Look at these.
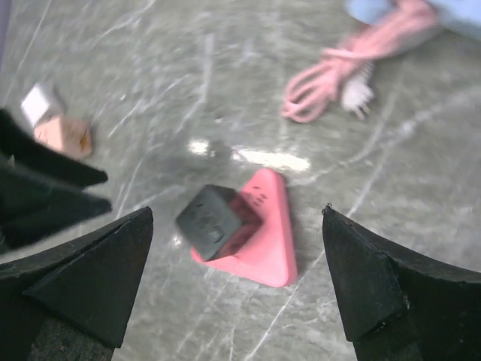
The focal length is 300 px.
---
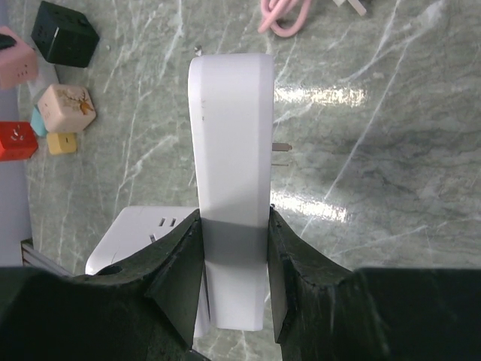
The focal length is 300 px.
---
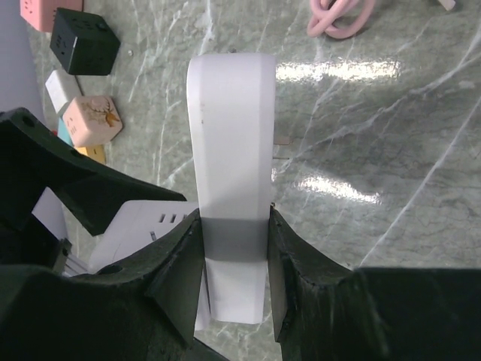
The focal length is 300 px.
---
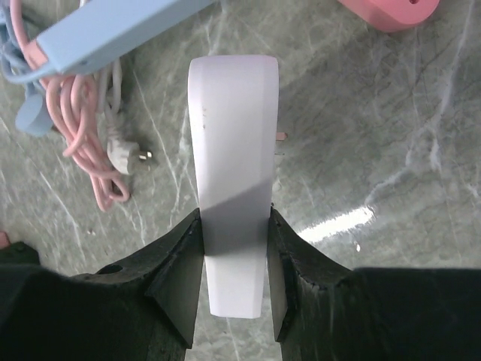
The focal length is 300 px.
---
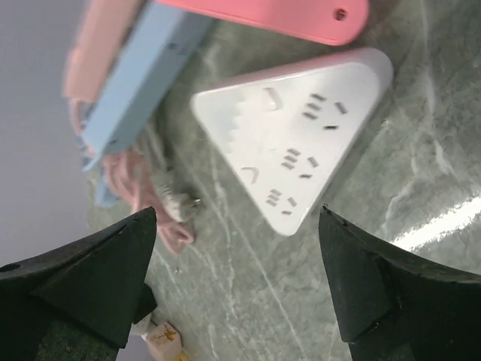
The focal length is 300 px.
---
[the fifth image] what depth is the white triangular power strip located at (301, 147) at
193 mm.

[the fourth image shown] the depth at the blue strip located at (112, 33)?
200 mm.

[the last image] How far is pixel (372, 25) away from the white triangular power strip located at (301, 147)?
81 mm.

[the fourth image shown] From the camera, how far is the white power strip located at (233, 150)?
110 mm.

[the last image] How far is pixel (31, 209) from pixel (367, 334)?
692 mm.

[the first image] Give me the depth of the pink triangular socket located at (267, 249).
328 mm.

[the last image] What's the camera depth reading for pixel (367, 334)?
87 mm.

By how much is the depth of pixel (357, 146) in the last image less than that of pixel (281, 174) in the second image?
108 mm.

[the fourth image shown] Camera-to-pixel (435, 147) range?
197 mm.

